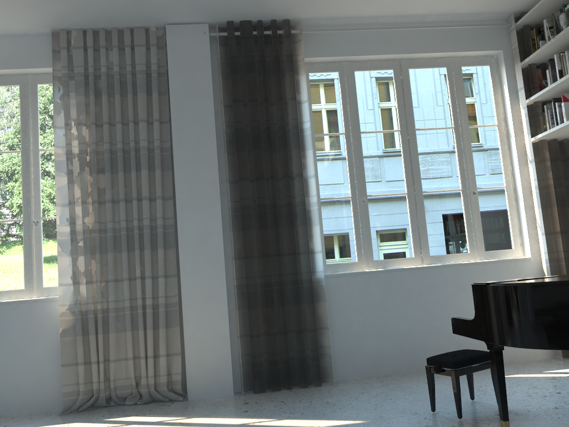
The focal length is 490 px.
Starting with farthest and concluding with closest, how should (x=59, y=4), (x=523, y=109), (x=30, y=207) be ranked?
(x=523, y=109), (x=30, y=207), (x=59, y=4)

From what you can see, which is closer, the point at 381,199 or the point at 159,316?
the point at 159,316

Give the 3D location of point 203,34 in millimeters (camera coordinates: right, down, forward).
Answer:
(-722, -1640, 4370)

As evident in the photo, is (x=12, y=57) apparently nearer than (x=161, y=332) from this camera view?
No

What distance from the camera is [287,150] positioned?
14.1 feet

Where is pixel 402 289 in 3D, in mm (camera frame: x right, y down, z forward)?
(1052, 625, 4392)

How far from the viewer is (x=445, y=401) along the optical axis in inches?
132

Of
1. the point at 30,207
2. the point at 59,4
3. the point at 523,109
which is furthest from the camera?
the point at 523,109

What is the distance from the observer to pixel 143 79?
4308mm

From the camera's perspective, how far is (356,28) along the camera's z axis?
453 centimetres

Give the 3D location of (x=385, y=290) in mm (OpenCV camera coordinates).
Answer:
(901, 628, 4376)

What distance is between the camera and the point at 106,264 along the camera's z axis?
414 cm

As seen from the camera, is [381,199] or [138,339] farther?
[381,199]

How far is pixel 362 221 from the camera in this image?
14.8 ft

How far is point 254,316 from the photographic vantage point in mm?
4105

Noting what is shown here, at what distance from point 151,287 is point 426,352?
2441mm

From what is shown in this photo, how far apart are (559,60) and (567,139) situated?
728mm

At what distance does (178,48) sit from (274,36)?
2.82 feet

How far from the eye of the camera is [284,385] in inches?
163

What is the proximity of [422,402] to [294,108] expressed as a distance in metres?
2.59

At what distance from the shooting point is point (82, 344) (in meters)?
3.96

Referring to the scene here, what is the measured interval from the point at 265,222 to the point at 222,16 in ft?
6.06

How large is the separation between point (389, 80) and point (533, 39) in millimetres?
1388
